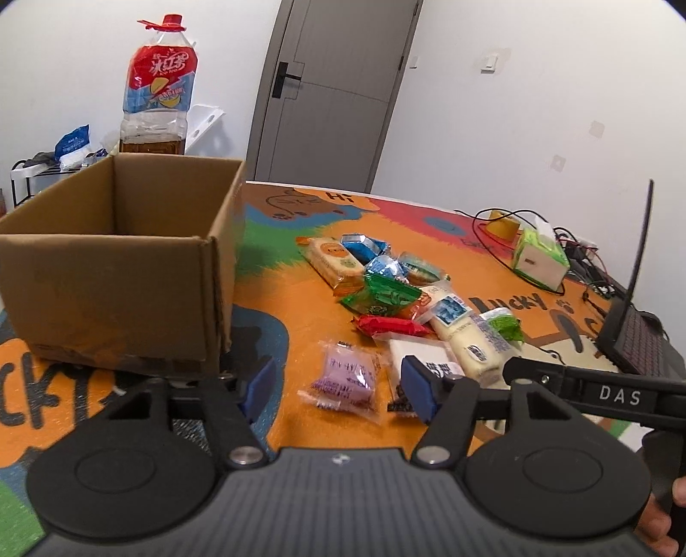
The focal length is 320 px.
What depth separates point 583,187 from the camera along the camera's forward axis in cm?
75.4

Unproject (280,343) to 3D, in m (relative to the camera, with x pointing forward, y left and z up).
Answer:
(0.237, 0.045, -0.043)

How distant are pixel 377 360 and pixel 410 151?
5.696 ft

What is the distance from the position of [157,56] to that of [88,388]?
0.422 metres

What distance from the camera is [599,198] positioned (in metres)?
0.704

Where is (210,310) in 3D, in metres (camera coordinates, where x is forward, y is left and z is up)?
(0.150, 0.065, -0.012)

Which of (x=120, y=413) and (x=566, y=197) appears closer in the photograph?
(x=120, y=413)

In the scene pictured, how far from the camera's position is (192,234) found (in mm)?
317

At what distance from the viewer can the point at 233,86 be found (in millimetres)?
1508

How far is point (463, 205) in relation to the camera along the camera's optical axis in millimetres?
1318

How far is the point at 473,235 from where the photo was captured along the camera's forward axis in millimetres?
609

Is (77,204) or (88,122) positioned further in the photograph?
(88,122)

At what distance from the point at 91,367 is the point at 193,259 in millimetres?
127

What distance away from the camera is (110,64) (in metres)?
1.123

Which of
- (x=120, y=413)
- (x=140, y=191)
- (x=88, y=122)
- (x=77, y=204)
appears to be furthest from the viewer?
(x=88, y=122)

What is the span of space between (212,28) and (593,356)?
6.867ft

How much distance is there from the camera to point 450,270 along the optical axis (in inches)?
16.98

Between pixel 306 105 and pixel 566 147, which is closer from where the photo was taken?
pixel 566 147

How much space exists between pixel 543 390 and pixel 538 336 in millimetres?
310

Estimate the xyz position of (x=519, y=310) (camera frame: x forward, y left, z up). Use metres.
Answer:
(0.378, -0.239, -0.033)

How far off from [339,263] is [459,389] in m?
0.231

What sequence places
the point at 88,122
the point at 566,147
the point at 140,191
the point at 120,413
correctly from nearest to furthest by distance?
the point at 120,413
the point at 140,191
the point at 566,147
the point at 88,122

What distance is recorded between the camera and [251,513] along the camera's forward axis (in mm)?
42
